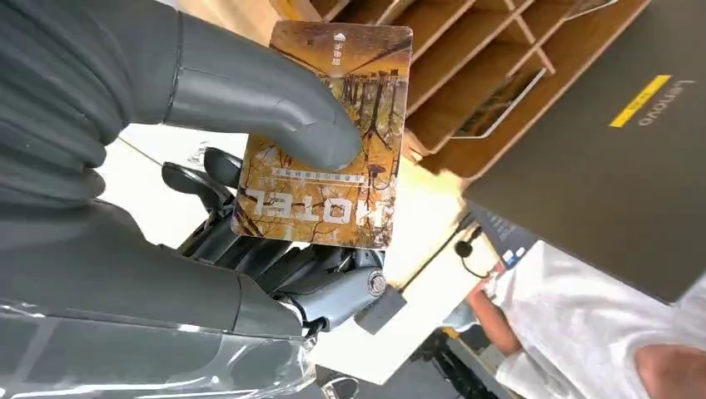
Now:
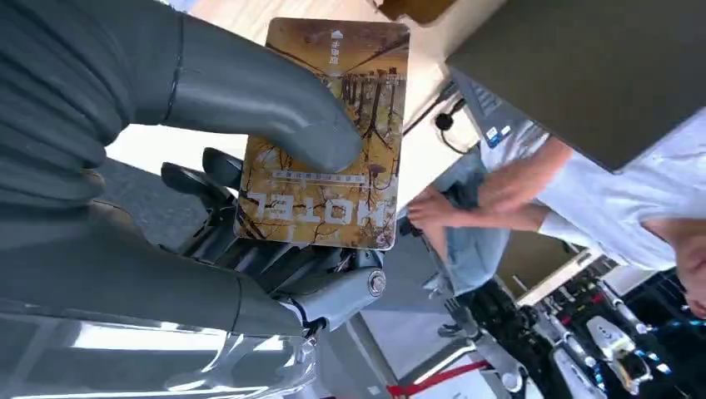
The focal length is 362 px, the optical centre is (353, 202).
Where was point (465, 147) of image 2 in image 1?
[484, 271]
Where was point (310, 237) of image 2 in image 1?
moved
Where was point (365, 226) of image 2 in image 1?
moved
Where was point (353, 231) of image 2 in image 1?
moved
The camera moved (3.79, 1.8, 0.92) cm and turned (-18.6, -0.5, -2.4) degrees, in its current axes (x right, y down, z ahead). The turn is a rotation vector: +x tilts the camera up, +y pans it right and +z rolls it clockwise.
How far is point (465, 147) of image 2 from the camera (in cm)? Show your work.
Match in image 1: (484, 271)
Lens distortion: small
Corrected for the turn = (484, 271) rotated by (18.6, 0.5, 2.4) degrees = (486, 158)
Disparity in x = 486 - 465 = 21 px
Pixels from centre = 486 - 353 = 133 px
Depth = (focal length × move right - pixels from centre × move ahead) / disparity = (362 × 3.79 - 133 × 0.92) / 21 = (1371.98 - 122.36) / 21 = 1249.62 / 21 = 59.5 cm
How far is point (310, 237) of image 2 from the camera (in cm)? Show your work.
Match in image 1: it moved, so can't triangulate
Estimated depth ≈ 11.9 cm
